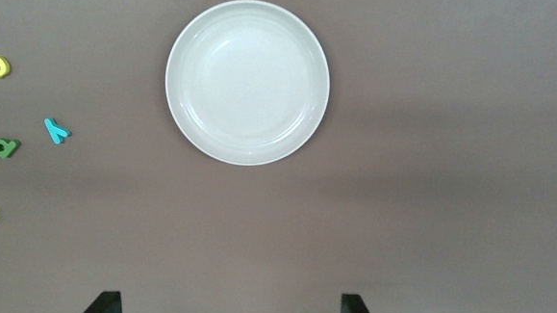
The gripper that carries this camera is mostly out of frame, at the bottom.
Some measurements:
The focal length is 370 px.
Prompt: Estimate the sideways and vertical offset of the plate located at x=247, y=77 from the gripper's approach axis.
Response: Left 0.1 centimeters / up 13.4 centimeters

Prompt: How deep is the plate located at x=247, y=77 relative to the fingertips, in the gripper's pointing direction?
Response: Roughly 32.0 centimeters

